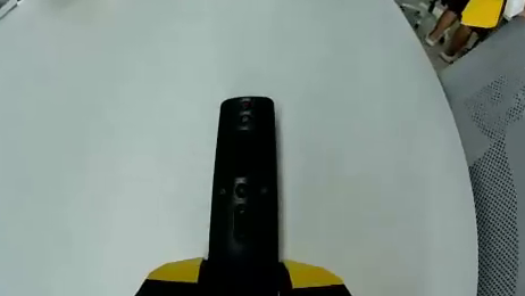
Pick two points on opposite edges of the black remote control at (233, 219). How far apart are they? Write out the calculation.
Physical size ≈ 3.4 cm
Opposite edges: (210, 219), (277, 220)
Apparent size = √((277 − 210)² + (220 − 219)²) = 67 px
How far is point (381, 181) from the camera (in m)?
0.151
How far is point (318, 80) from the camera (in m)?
0.194
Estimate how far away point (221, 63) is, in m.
0.199
